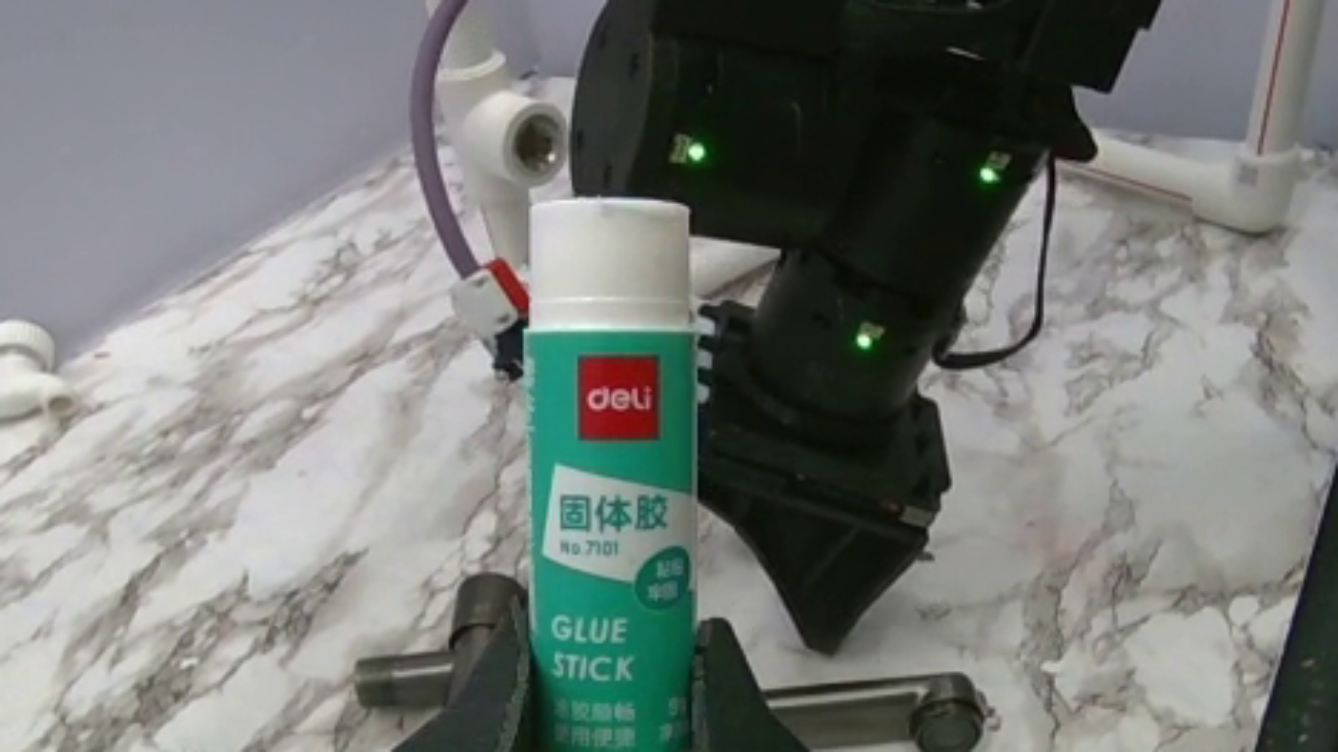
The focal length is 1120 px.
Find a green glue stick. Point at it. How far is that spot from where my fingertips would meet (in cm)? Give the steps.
Where the fingertips would meet: at (624, 645), depth: about 14.9 cm
Green glue stick: at (613, 347), depth: about 11.9 cm
Ahead = object depth - fingertip depth = 11.9 - 14.9 = -3.0 cm
Right of the fingertips: about 0.0 cm
Down from the fingertips: about -3.5 cm
Total distance = sqrt(ahead^2 + right^2 + down^2) = sqrt((-3.0)^2 + 0.0^2 + (-3.5)^2) = 4.6 cm
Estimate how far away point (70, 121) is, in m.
0.702
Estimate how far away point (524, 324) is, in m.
0.353
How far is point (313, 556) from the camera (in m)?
0.532
